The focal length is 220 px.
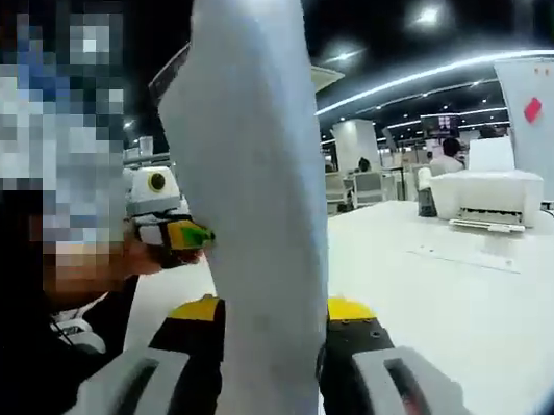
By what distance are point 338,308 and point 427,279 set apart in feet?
1.07

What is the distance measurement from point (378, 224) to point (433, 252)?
311mm

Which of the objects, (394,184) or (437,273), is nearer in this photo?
(437,273)

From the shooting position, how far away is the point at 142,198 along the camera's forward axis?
0.789 feet

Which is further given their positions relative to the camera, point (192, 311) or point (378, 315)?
point (378, 315)

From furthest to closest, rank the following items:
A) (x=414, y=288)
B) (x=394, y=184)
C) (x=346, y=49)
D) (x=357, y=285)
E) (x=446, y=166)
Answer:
(x=394, y=184) → (x=346, y=49) → (x=446, y=166) → (x=357, y=285) → (x=414, y=288)

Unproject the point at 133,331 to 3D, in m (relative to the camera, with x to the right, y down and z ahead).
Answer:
(-0.219, 0.195, 0.245)

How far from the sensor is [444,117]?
210.9 centimetres

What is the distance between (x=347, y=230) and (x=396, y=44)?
3.33m

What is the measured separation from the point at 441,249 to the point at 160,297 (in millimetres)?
608

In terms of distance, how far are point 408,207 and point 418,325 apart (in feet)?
2.60

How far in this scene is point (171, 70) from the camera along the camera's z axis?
0.80m

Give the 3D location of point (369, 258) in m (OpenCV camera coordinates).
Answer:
(0.204, 0.114, 0.446)

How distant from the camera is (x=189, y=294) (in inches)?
14.86

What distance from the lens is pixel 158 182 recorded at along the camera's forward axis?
0.850 ft

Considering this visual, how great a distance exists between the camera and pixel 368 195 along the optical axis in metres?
2.98

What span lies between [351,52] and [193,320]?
3.63m

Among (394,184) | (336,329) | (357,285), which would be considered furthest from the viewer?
(394,184)

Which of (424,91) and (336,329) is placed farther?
(424,91)

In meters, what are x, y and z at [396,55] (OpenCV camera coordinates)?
(1.957, -2.432, 2.512)

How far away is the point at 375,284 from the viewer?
1.100ft

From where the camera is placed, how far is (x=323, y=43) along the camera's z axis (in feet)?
7.78

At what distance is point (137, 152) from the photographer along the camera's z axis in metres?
4.11
